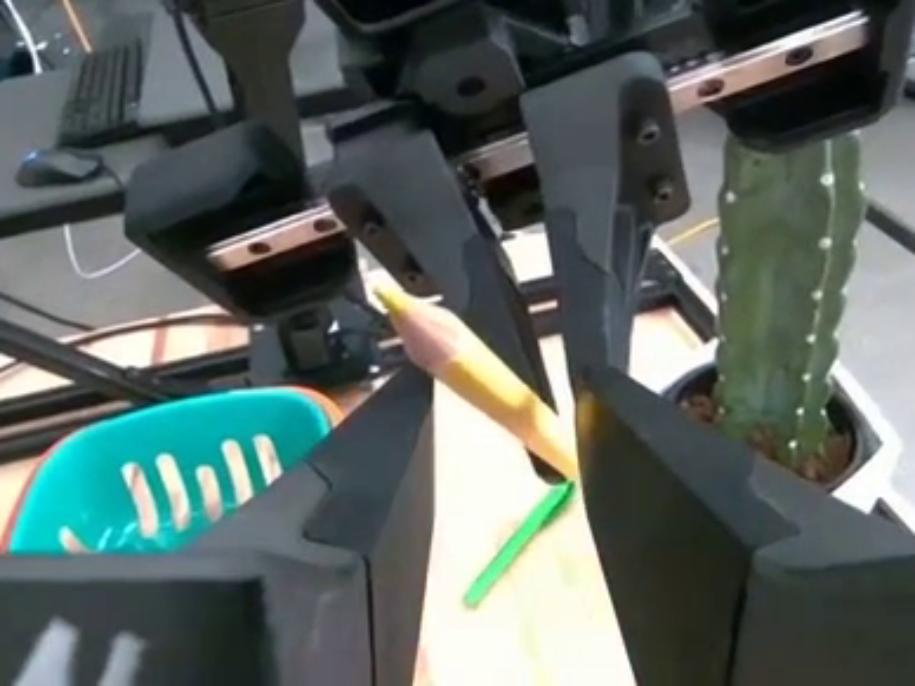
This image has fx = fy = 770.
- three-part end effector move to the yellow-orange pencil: 0.9 cm to the left; 0.7 cm up; 0.1 cm back.
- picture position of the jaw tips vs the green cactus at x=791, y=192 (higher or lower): Lower.
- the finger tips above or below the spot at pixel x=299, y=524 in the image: Above.
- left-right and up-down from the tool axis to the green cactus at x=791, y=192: 14.8 cm to the right; 3.6 cm down.
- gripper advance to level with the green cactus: 24.1 cm.
